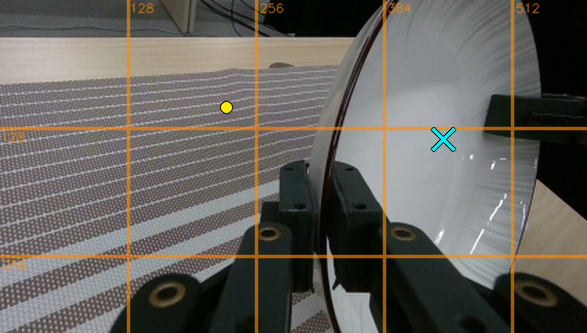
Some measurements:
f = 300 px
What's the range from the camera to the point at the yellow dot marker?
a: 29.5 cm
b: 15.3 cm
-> a
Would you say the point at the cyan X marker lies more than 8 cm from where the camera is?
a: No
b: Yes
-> b
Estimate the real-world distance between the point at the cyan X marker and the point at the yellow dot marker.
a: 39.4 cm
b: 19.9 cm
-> b
